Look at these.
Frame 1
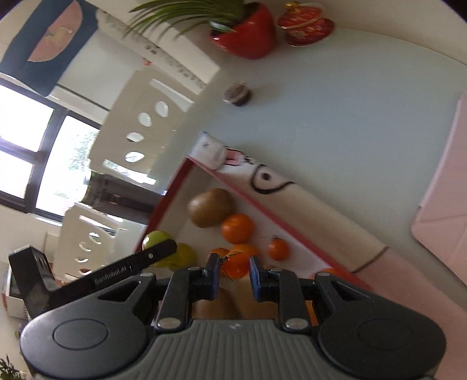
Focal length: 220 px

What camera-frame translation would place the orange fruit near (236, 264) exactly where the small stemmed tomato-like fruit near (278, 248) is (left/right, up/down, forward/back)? 4.5 centimetres to the right, then 2.0 centimetres up, then 1.0 centimetres back
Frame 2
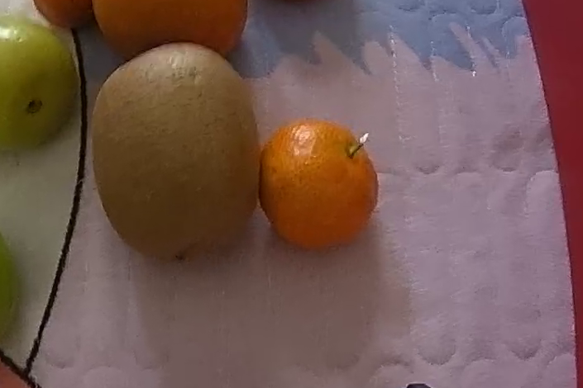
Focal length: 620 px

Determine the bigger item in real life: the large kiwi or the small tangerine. The large kiwi
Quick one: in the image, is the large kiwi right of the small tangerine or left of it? Left
